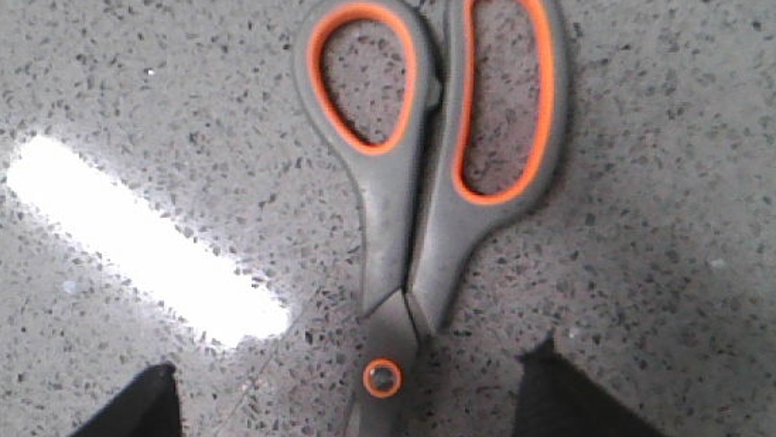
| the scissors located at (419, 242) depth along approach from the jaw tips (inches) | 3.2 |
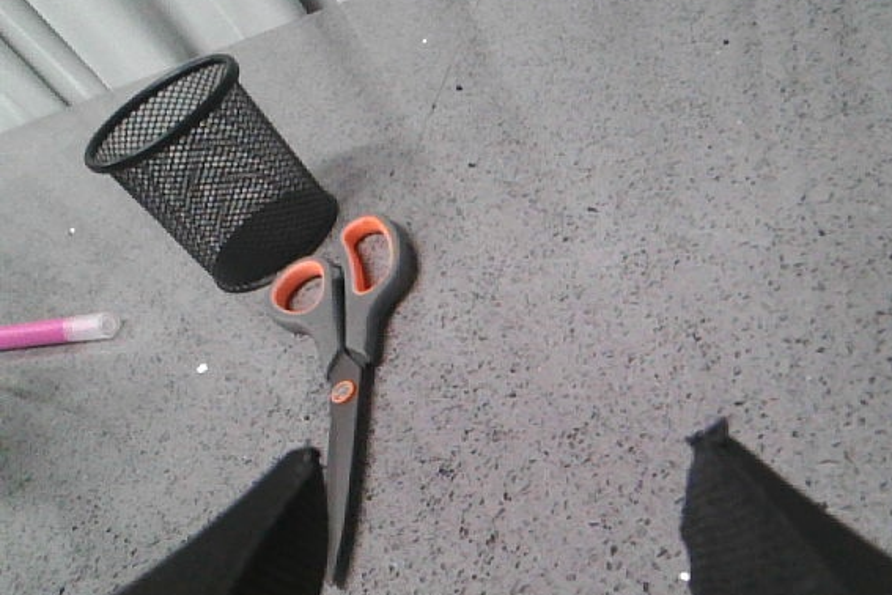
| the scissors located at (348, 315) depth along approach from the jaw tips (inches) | 9.0 |
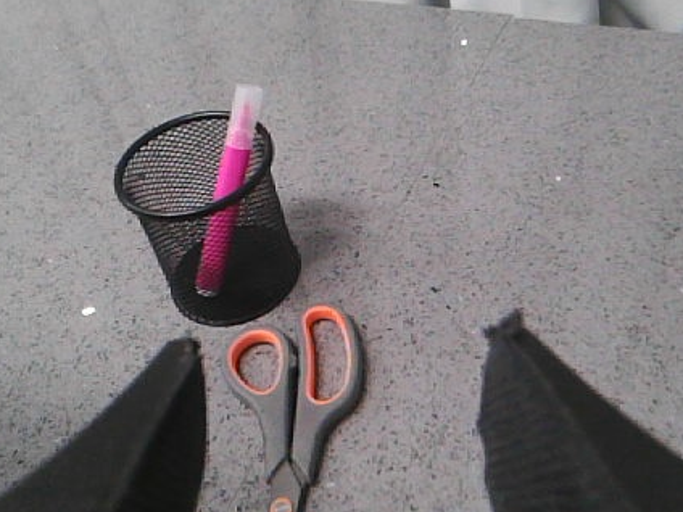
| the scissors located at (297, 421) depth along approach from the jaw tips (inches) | 9.3 |
